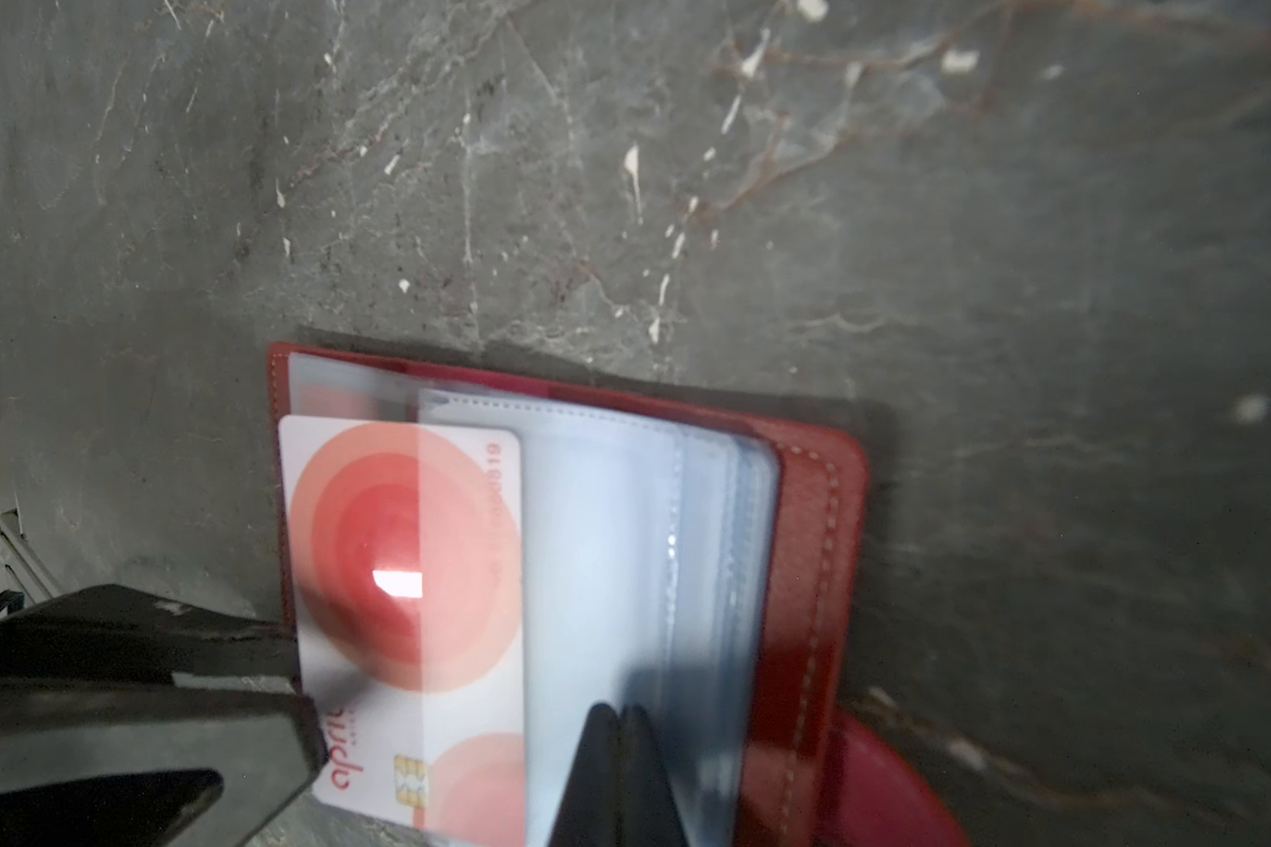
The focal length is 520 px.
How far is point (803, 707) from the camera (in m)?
0.08
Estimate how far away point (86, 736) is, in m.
0.09
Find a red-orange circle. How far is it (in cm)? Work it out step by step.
Location: (395, 503)
Opposite edges: (402, 424), (406, 688)
Span in pixels = √((406 - 402)² + (688 - 424)²) = 264 px
Real span ≈ 5.3 cm
Distance = focal length · real span / span in pixels = 520 · 5.3 / 264 = 10.4 cm
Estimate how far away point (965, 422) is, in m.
0.07
